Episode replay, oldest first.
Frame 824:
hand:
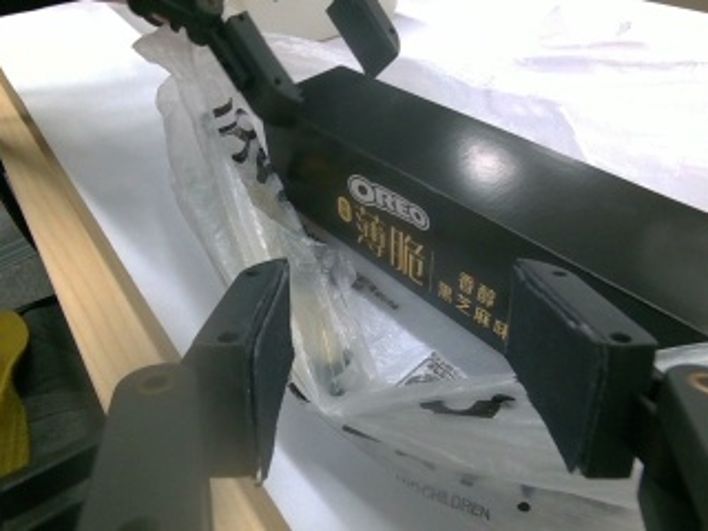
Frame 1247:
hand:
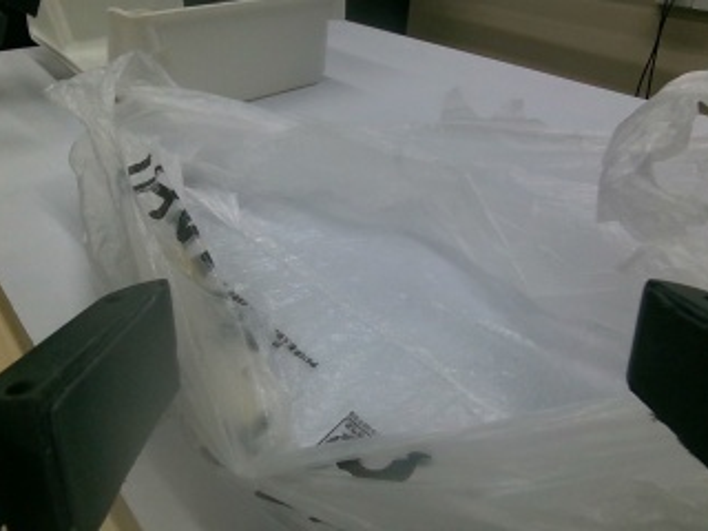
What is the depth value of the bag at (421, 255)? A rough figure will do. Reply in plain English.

10 in from the camera.

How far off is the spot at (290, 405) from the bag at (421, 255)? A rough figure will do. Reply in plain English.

Approximately 4 in.

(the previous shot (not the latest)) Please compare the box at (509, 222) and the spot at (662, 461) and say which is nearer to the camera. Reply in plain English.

Going with the spot at (662, 461).

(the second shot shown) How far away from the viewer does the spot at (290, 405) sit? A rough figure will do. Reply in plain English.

Around 7 in.

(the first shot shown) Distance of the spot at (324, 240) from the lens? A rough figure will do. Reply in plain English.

That's 9 in.

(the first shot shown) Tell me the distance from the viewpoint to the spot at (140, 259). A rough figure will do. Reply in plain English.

That's 9 in.

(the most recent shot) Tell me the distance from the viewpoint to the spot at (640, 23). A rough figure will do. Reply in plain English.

Its depth is about 48 in.

